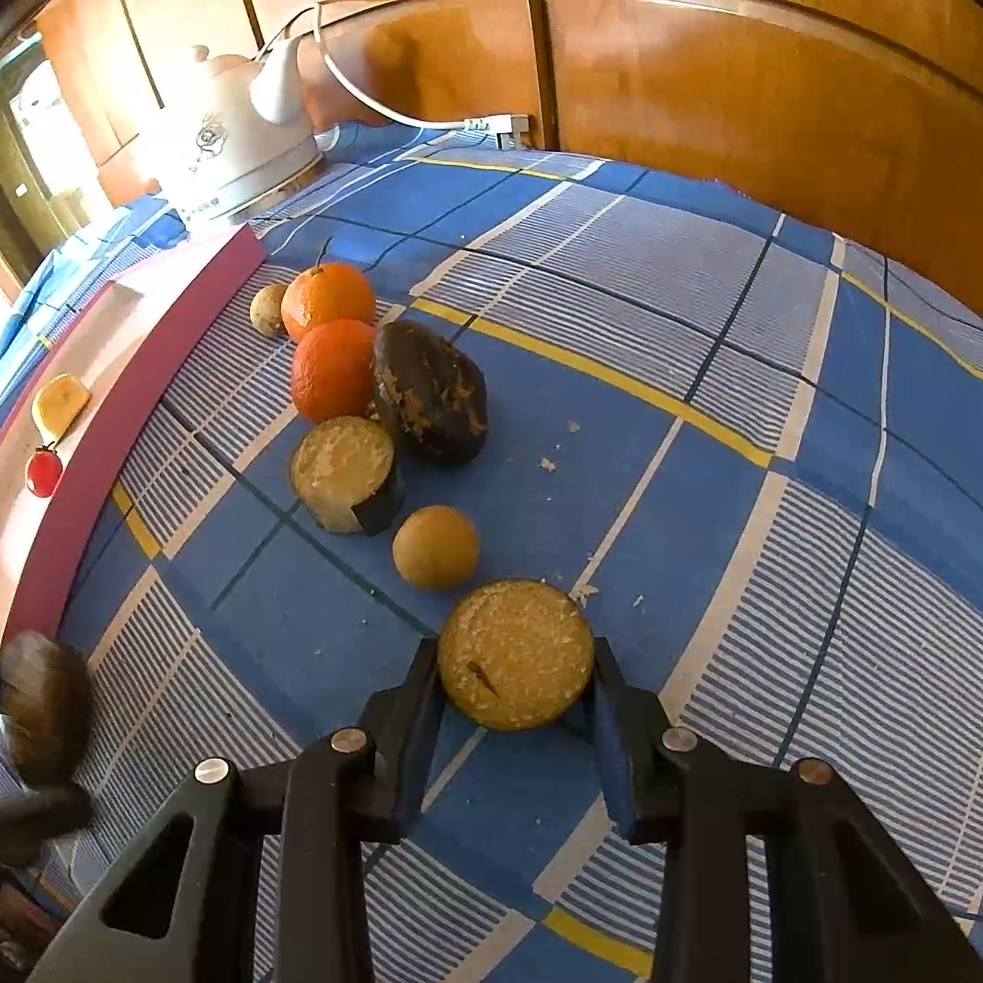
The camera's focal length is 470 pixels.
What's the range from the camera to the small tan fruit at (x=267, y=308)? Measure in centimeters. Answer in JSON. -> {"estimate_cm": 17.6}
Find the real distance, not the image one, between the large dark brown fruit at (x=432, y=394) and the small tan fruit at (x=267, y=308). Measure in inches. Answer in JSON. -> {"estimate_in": 4.9}
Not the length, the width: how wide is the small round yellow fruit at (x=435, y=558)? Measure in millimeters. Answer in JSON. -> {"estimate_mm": 24}
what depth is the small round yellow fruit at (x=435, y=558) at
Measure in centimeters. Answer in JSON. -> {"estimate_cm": 12.1}
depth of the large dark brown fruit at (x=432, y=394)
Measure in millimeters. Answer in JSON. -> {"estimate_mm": 122}
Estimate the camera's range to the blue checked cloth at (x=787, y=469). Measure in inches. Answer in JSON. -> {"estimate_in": 5.5}
